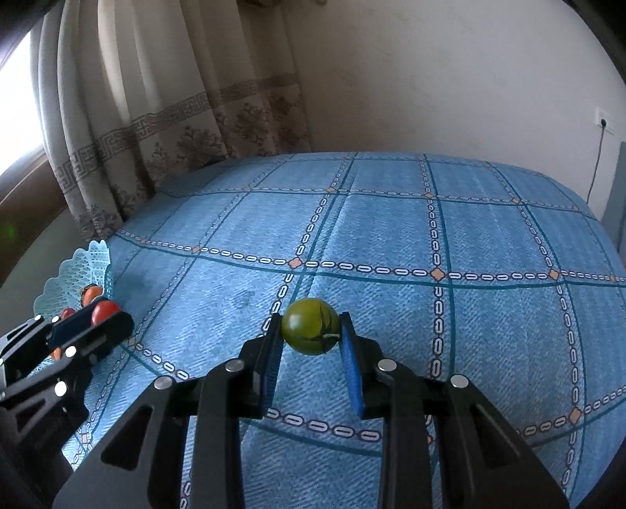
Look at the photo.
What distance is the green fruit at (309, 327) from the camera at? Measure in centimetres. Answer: It's roughly 10.0 cm from the lens.
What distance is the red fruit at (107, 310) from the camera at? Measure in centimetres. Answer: It's roughly 10.6 cm from the lens.
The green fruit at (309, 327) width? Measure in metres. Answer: It measures about 0.026 m.
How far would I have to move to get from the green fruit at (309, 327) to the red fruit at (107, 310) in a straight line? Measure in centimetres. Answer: About 12.4 cm apart.
